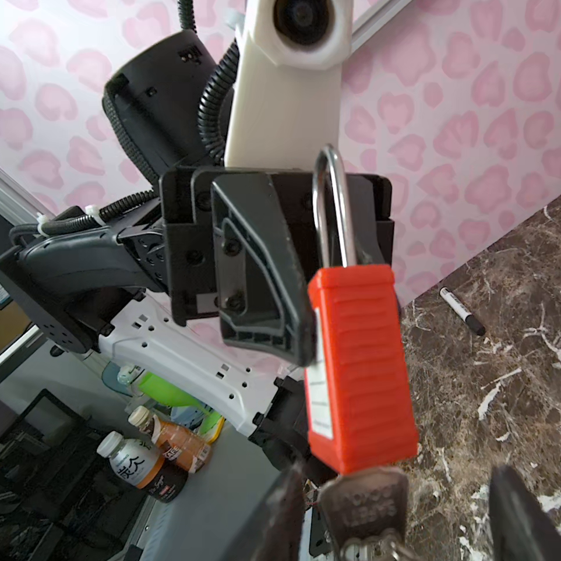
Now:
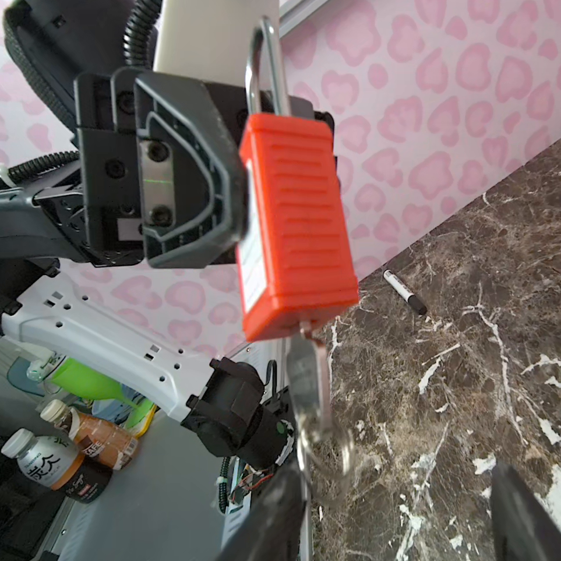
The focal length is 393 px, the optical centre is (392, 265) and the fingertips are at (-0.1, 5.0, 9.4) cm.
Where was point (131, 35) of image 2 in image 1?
[206, 105]
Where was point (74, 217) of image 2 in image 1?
[150, 253]
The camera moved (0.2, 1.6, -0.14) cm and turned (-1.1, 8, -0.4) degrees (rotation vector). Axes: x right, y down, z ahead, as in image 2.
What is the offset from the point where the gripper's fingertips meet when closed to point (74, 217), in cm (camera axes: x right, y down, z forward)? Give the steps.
Match in image 1: (150, 253)
Lens distortion: small
With the camera's turn undone = (150, 253) rotated by (1.1, -8, 0.4) degrees = (66, 242)
Disparity in y = 242 - 217 = 25 px
Pixels from centre = 242 - 265 = -23 px
Depth = (focal length * move down - pixels from centre * move ahead) / disparity = (393 * 1.6 - (-23) * (-0.14)) / 25 = (628.8 - 3.22) / 25 = 625.58 / 25 = 25.0 cm
Right of the camera: about -20.4 cm
Down from the camera: about -2.9 cm
Offset = (right, down, depth) - fingertips = (-20.4, -2.9, 25.0) - (-0.1, 5.0, 9.4) = (-20.3, -7.9, 15.6) cm
Between the fingers? no
